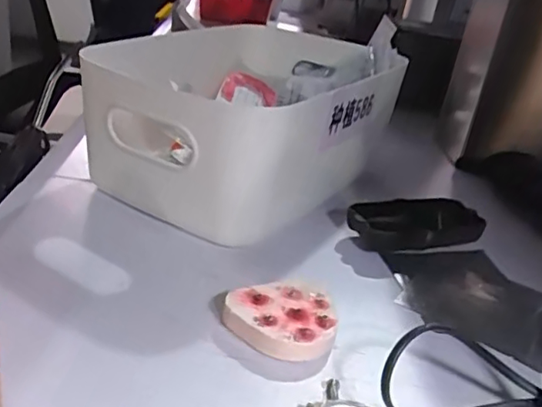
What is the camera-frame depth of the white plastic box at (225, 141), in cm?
55.4
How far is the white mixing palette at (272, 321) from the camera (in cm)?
36.3
